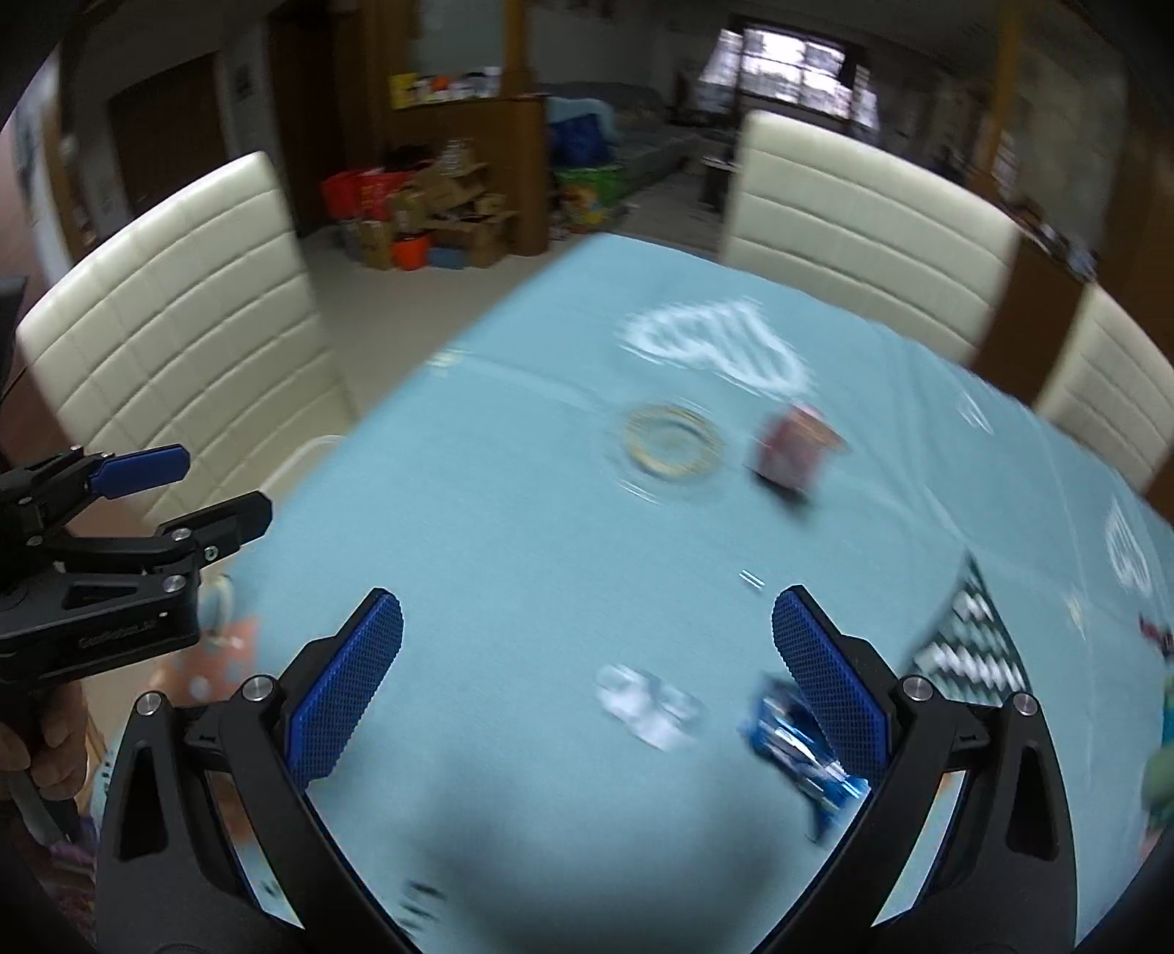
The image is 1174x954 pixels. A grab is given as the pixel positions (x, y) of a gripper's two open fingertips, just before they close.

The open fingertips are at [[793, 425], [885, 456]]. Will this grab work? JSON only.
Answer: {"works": false, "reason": "misses"}

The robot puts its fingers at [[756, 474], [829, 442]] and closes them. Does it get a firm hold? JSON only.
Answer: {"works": true}

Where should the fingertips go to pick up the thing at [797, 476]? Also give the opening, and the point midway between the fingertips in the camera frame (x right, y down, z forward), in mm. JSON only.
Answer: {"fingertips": [[726, 431], [855, 484]], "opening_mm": 87, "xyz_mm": [122, -8, 247]}

